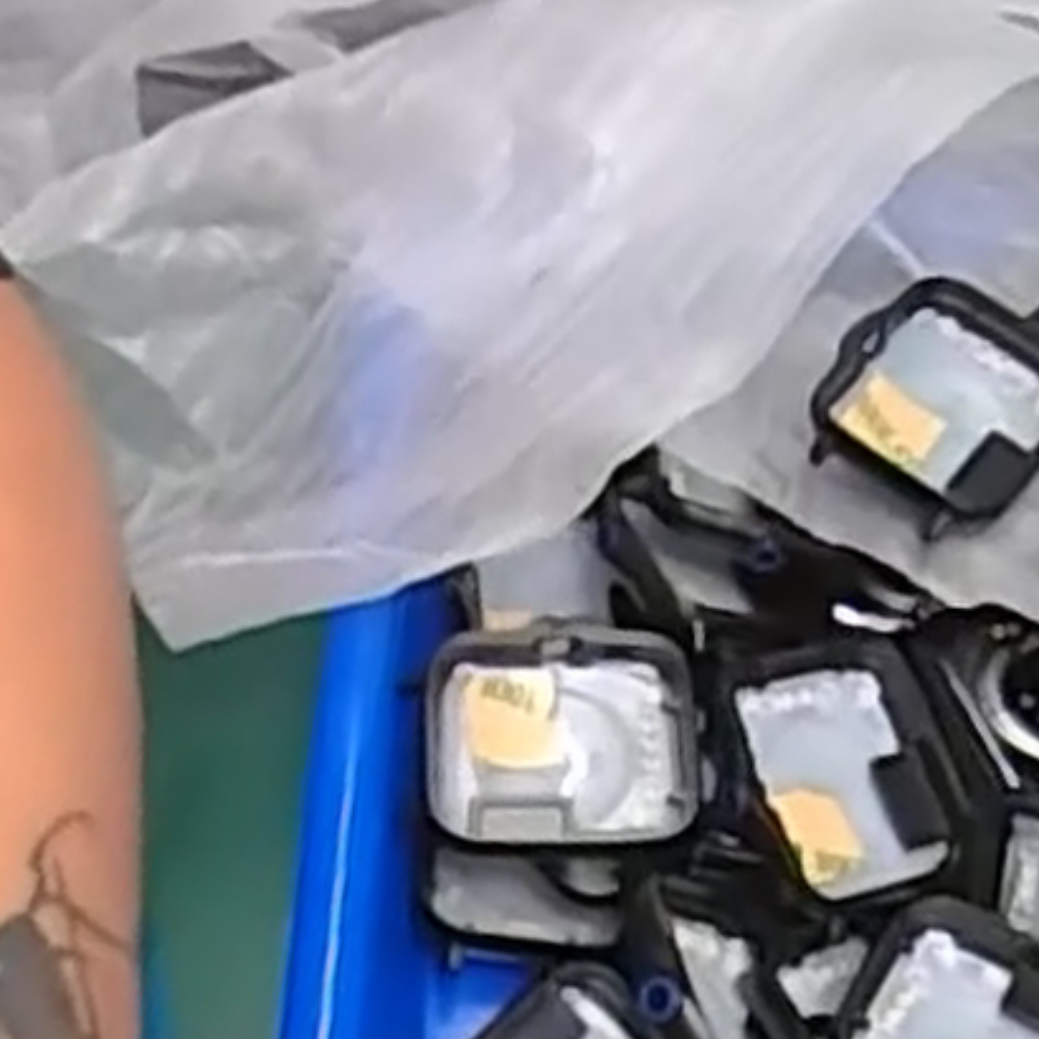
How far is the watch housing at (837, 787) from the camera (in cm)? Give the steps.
Opposite edges: (812, 644), (880, 897)
Actual size ≈ 4.2 cm
Apparent size = √((880 − 812)² + (897 − 644)²) = 262 px
Focal length ≈ 1990 px
Depth = focal length × actual size ÷ apparent size = 1990 × 4.2 ÷ 262 = 31.9 cm
